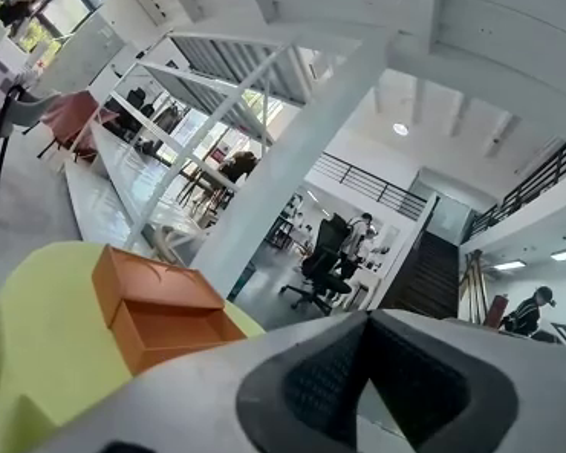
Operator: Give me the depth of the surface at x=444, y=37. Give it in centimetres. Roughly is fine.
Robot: I'd say 120 cm.
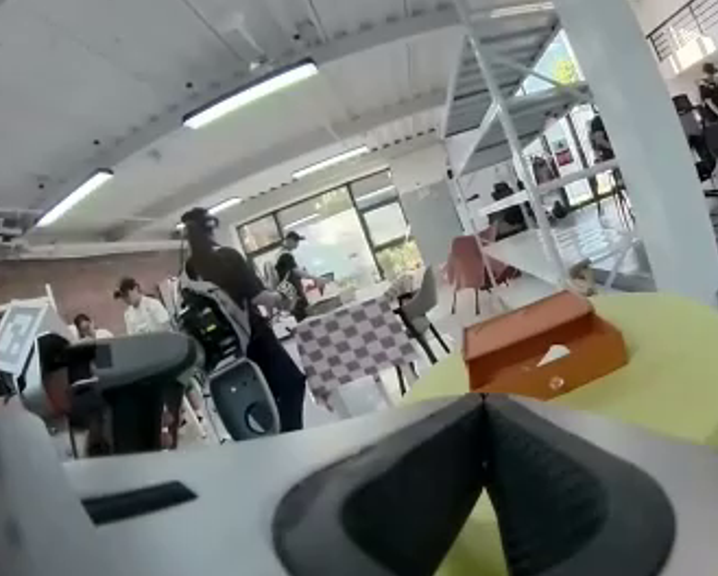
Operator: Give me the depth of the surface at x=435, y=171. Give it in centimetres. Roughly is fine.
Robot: I'd say 541 cm.
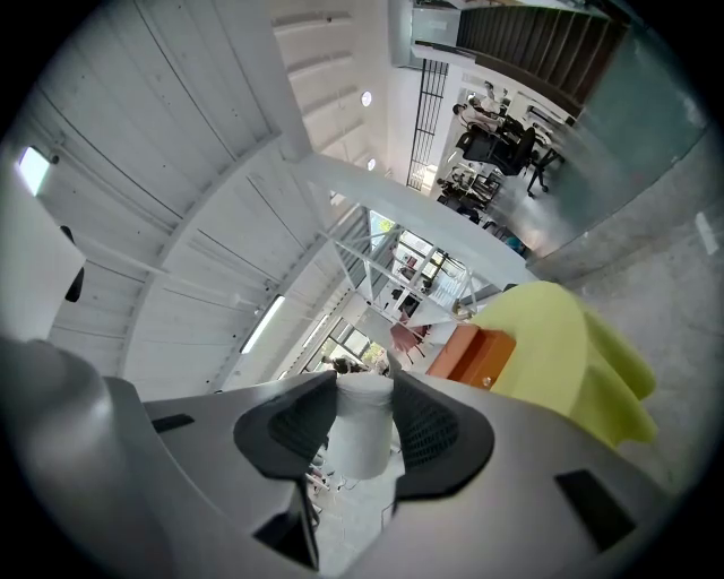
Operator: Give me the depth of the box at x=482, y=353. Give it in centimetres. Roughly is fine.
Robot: I'd say 43 cm.
